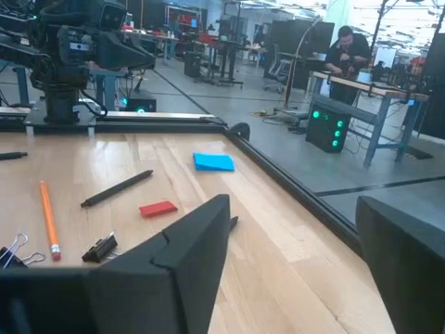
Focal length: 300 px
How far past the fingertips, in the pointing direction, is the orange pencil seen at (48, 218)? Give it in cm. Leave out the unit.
22
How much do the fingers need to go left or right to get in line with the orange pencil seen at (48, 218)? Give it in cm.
28 to the left
